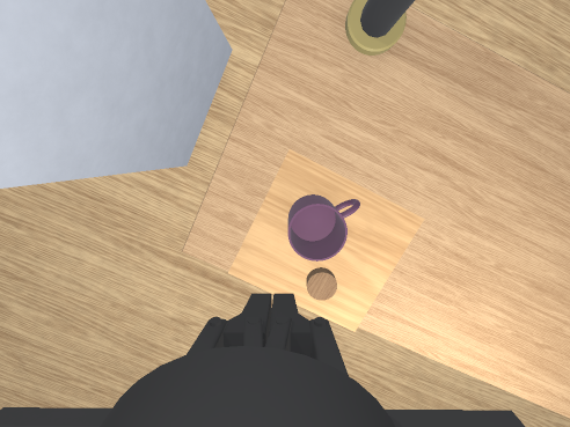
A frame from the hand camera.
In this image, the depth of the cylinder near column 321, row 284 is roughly 517 mm.
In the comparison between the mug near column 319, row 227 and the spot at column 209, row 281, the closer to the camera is the mug near column 319, row 227.
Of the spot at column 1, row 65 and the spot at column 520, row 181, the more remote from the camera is the spot at column 520, row 181.
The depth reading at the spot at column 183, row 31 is 809 mm.
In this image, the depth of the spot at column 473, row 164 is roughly 491 mm.
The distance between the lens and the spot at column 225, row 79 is 1274 mm.
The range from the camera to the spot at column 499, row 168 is 492 mm.
